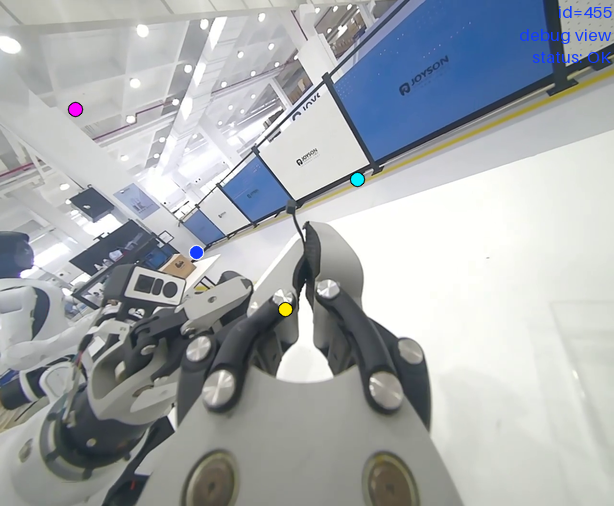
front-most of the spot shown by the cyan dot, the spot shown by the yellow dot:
the spot shown by the yellow dot
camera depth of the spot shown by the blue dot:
467 cm
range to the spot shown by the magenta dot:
461 cm
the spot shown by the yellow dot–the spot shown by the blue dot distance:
522 cm
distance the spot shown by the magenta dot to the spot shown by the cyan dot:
646 cm
